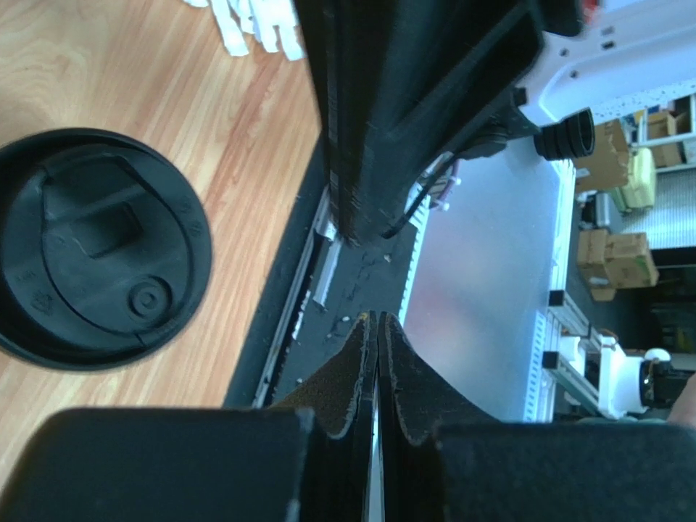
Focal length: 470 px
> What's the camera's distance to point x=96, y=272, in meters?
0.164 meters.
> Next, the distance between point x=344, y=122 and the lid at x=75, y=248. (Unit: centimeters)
10.0 centimeters.
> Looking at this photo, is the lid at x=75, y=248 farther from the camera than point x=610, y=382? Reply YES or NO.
NO.
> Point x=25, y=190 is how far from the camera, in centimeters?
14.9 centimeters.
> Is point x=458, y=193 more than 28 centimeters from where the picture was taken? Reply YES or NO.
YES.
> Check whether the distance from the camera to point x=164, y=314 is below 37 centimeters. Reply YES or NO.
YES.
